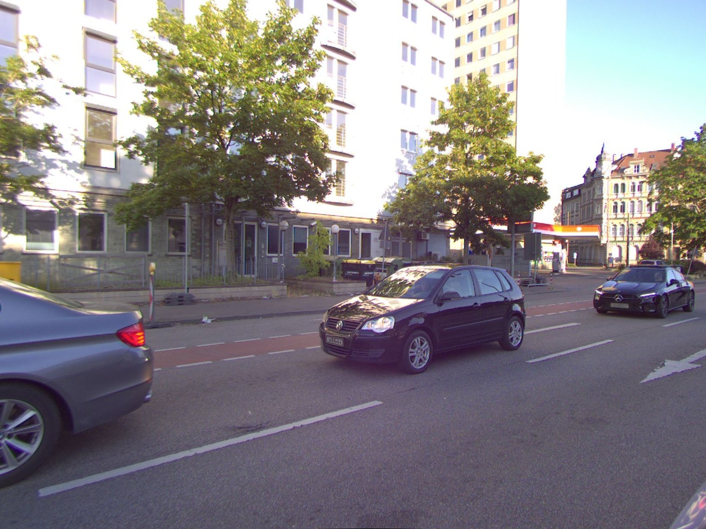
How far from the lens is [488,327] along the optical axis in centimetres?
696

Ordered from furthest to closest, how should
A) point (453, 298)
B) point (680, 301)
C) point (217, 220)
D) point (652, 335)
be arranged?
point (217, 220), point (680, 301), point (652, 335), point (453, 298)

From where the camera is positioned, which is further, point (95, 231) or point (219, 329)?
point (95, 231)

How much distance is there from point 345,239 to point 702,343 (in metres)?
20.3

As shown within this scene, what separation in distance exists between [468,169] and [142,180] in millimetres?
14900

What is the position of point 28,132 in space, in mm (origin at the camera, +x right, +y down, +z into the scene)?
(-7758, -3053, 10822)

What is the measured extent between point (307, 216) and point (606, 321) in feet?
51.1

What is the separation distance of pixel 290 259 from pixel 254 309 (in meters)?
10.3

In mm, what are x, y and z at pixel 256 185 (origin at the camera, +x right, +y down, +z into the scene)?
(-3094, -2461, 14218)

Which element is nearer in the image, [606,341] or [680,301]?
[606,341]

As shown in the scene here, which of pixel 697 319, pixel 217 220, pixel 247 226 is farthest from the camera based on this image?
pixel 247 226

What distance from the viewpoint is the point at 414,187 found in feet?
71.2

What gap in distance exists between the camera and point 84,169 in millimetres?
17218

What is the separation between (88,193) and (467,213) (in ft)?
56.7

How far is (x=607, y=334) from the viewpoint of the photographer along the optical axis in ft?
28.5

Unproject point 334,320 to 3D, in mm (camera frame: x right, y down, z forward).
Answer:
(-260, 781, 6402)

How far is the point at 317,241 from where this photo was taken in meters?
19.7

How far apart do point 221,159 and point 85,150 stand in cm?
985

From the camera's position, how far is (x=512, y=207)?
2234 centimetres

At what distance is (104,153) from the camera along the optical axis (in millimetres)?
20248

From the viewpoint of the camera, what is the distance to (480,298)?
272 inches

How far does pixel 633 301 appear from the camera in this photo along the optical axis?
38.0 ft

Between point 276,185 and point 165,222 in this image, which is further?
point 165,222
